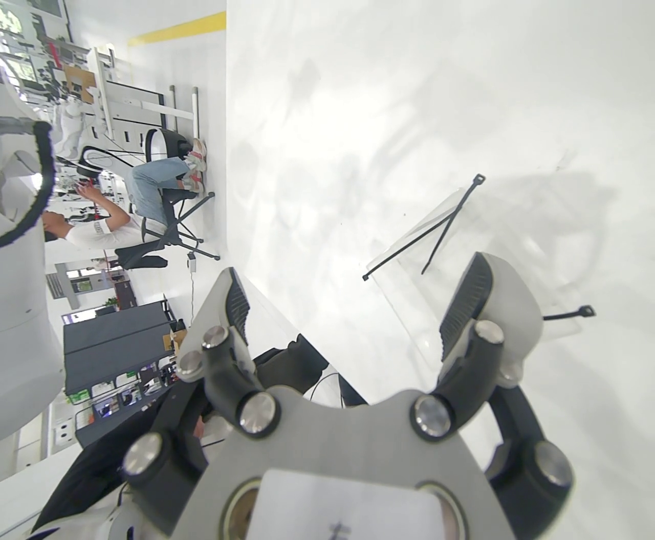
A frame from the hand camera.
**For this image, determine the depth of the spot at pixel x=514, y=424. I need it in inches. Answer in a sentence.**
Measured from the camera, the spot at pixel x=514, y=424 is 2.6 in away.

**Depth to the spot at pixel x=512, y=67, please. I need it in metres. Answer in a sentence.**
Relative to the camera, the spot at pixel x=512, y=67 sits at a depth of 0.138 m.

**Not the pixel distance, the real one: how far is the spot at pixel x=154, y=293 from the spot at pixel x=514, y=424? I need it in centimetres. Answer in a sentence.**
Between the spot at pixel x=154, y=293 and the spot at pixel x=514, y=424, the distance is 623.6 cm.

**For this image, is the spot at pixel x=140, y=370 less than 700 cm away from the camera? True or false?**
true

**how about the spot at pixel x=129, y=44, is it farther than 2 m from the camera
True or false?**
true

